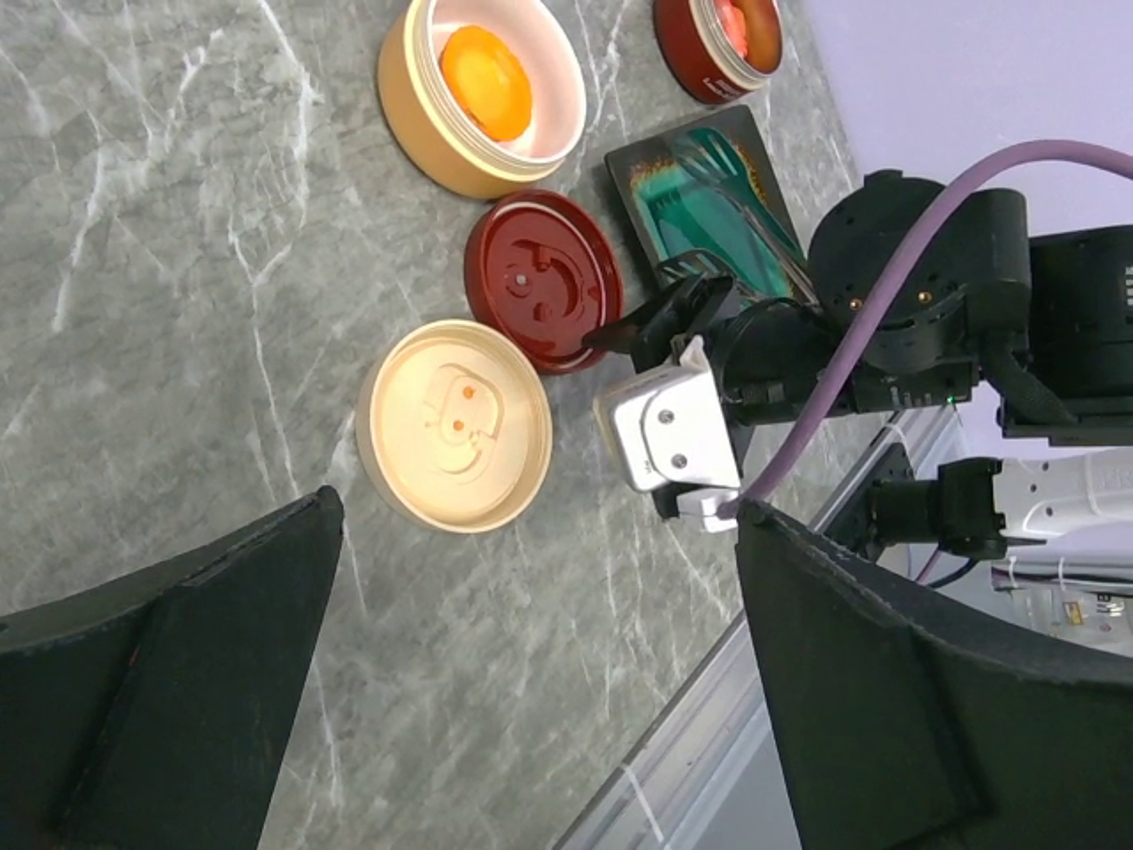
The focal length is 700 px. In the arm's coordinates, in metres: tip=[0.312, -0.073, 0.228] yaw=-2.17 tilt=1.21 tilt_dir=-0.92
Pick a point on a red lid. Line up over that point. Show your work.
Red lid: pixel (540, 270)
Where the gripper would land: (242, 540)
Gap right in the image ≈ 0.163 m
Gap up in the image ≈ 0.180 m
Image right, in the arm's axes = (cos(yaw), sin(yaw)) = (cos(-2.17), sin(-2.17)) = (-0.564, -0.826)
Image up, in the arm's axes = (-sin(yaw), cos(yaw)) = (0.826, -0.564)
Move = gap right × image right + gap up × image up = 0.163 × (-0.564, -0.826) + 0.180 × (0.826, -0.564) = (0.057, -0.236) m
Target = tip + move = (0.312, -0.073) + (0.057, -0.236) = (0.369, -0.309) m
Distance to move = √(0.057² + (-0.236)²) = 0.243 m
Lined up to begin with (within 0.02 m)? 0.243 ≥ 0.02, so no
